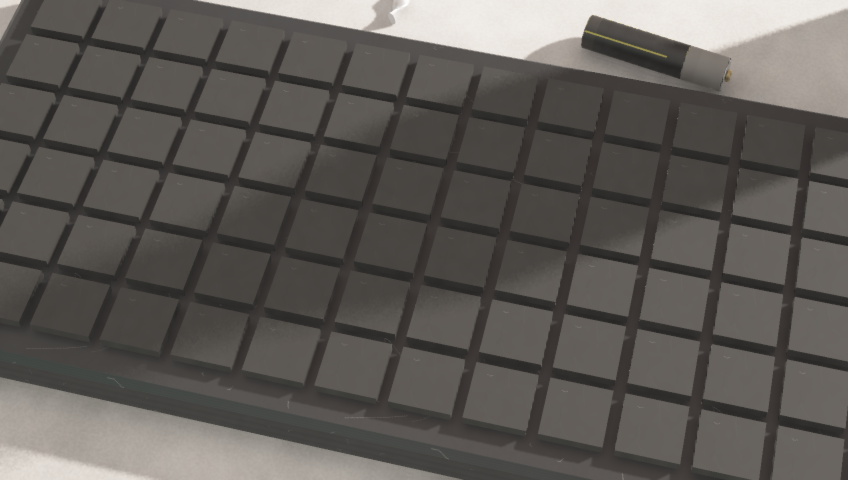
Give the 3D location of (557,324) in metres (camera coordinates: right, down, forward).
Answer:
(0.035, 0.022, 0.388)

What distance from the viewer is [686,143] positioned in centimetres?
41.7

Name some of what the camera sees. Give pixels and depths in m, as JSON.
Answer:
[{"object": "battery", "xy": [656, 53], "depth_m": 0.445}]

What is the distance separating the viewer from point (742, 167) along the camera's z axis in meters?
0.416

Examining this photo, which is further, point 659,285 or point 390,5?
point 390,5

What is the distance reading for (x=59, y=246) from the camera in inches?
15.85

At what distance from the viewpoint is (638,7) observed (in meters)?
0.467

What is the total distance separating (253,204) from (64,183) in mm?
53

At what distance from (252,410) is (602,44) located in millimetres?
158

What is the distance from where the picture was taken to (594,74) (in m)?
0.434

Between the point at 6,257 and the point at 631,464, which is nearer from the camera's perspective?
the point at 631,464

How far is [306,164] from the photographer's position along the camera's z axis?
41.7cm

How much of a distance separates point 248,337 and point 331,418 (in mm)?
32

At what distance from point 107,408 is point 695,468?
0.496 ft

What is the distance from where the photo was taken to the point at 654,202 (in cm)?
40.9

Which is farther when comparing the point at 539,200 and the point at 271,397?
the point at 539,200

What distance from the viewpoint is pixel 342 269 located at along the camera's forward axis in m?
0.398

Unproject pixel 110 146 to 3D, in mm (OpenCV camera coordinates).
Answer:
(-87, -26, 417)
